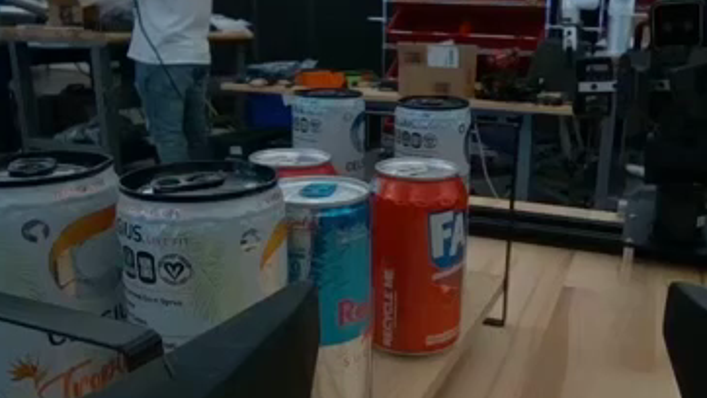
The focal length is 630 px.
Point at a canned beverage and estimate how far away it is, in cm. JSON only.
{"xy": [418, 190], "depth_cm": 38.2}
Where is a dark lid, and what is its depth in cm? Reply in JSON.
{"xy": [190, 182], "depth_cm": 21.8}
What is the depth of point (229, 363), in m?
0.07
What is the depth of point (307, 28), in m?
4.29
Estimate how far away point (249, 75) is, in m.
3.46
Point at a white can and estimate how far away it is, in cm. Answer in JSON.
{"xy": [329, 110], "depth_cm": 48.3}
